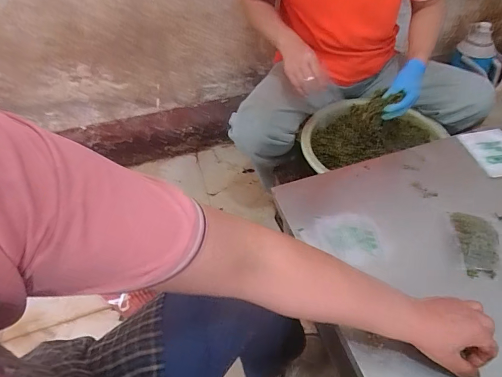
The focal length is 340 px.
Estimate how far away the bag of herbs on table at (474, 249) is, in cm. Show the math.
Edge pixels: (470, 214), (490, 278)
True span ≈ 11.0 cm
Span in pixels = √((490 - 470)² + (278 - 214)²) = 67 px
Distance from the camera = focal length × true span / span in pixels = 340 × 11.0 / 67 = 55.8 cm
